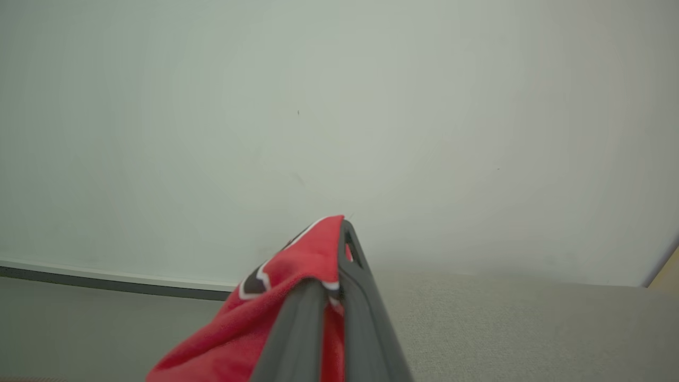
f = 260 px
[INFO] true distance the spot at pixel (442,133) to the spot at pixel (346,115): 23.4 cm.
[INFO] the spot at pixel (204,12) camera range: 51.6 cm.
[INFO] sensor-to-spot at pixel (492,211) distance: 63.8 cm.
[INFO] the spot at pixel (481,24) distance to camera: 53.4 cm.
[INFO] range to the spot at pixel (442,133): 62.0 cm.
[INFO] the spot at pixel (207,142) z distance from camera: 61.5 cm.
